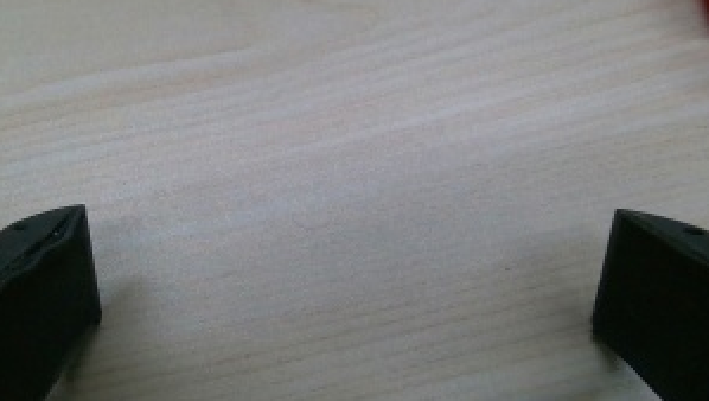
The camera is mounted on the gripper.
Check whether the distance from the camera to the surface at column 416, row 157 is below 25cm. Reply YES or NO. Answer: YES.
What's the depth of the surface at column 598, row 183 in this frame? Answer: Roughly 11.6cm.
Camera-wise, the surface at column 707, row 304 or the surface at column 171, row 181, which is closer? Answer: The surface at column 707, row 304.
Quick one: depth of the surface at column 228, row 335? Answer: Roughly 9.4cm.
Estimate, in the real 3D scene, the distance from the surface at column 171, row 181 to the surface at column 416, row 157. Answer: Roughly 5.3cm.
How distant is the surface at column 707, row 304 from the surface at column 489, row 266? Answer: Roughly 3.9cm.
